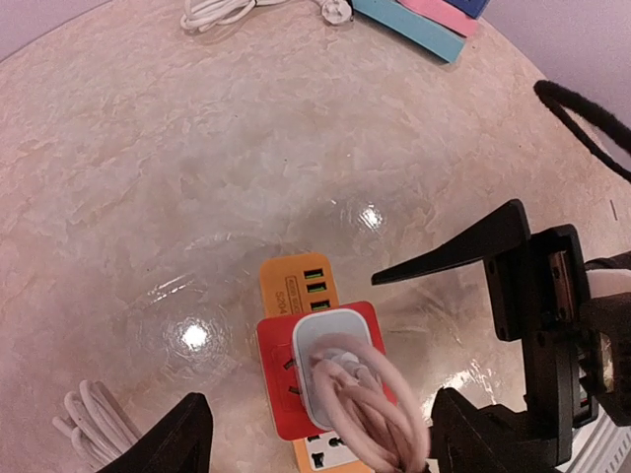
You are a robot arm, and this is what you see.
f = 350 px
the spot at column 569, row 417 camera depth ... 11.3 cm.
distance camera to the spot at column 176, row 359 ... 22.6 cm.
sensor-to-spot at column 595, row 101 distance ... 42.2 cm.
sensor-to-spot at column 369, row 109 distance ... 33.1 cm.
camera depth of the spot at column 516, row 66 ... 42.0 cm.
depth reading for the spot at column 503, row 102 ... 37.8 cm.
